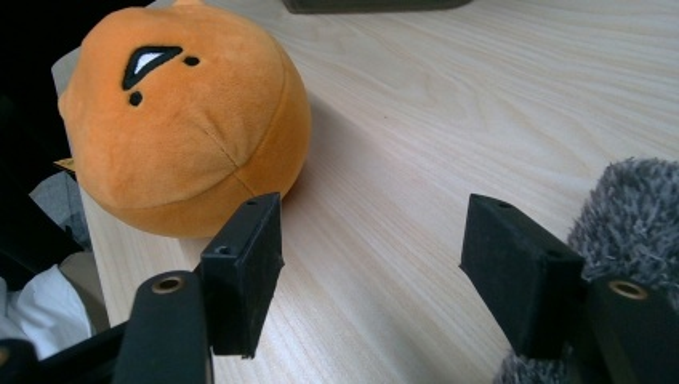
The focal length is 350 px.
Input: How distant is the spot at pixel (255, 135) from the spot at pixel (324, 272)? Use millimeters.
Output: roughly 76 mm
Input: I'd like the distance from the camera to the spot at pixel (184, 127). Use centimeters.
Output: roughly 14 cm
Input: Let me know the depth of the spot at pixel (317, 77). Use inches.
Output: roughly 11 in
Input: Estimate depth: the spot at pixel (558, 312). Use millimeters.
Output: roughly 70 mm
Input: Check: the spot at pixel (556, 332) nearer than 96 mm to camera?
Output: yes
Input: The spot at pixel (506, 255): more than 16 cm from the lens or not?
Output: no
